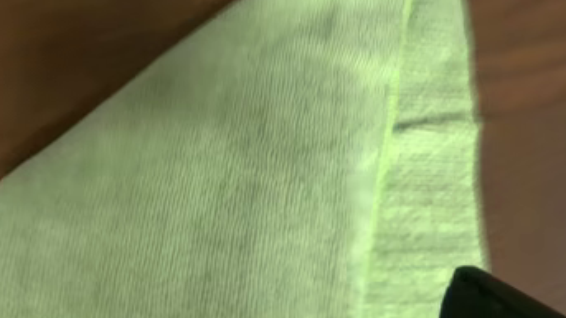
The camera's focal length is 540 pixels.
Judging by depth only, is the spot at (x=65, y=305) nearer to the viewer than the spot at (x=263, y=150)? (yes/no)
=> yes
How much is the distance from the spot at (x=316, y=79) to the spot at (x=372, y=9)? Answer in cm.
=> around 5.2 cm
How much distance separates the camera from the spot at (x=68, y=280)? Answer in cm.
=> around 21.5 cm
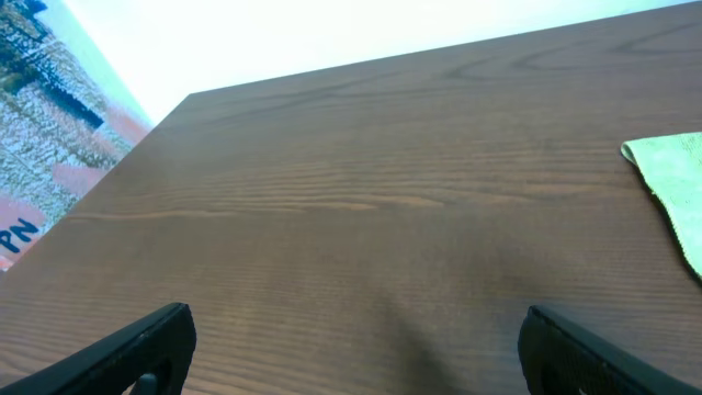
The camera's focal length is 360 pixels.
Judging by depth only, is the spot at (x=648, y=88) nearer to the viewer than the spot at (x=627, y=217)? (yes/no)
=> no
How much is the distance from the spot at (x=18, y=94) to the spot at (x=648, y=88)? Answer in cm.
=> around 89.4 cm
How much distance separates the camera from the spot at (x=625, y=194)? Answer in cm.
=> around 27.3 cm
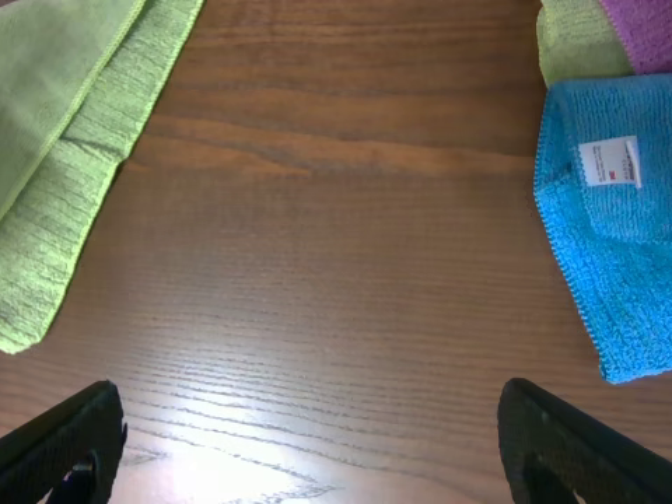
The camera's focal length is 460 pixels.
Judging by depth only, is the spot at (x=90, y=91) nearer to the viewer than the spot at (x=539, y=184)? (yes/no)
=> no
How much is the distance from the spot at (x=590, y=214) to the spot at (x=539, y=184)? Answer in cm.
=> around 2.8 cm
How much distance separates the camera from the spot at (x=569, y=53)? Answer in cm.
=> around 23.4 cm
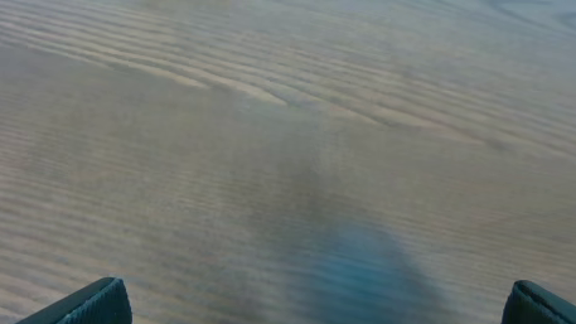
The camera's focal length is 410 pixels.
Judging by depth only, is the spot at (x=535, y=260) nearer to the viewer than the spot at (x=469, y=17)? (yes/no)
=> yes
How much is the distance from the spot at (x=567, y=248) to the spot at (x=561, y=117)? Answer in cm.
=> around 14.3 cm
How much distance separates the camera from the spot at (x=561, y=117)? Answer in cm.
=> around 34.6 cm
